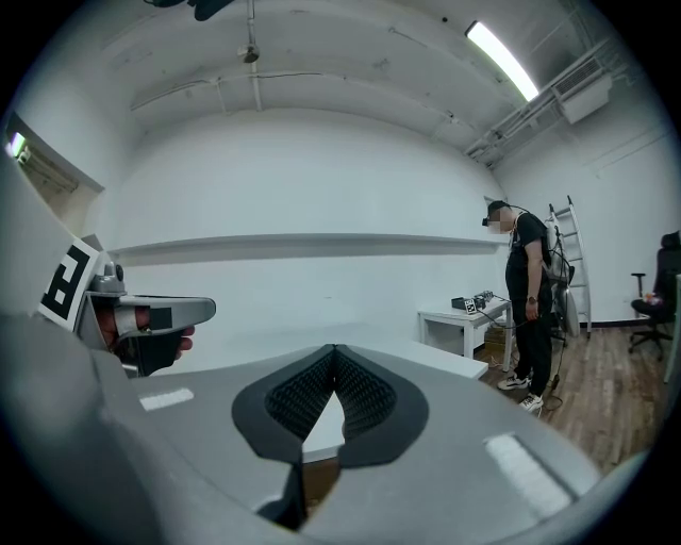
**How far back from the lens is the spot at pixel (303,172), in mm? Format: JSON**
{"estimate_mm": 1188}

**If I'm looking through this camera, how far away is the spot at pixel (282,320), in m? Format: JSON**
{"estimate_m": 1.105}

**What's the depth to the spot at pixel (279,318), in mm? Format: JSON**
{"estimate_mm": 1102}

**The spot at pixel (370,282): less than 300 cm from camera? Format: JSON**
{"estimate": true}

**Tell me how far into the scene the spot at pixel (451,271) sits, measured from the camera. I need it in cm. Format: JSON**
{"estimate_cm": 148.7}

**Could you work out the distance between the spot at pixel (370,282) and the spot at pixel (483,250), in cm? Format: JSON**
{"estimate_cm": 170.2}

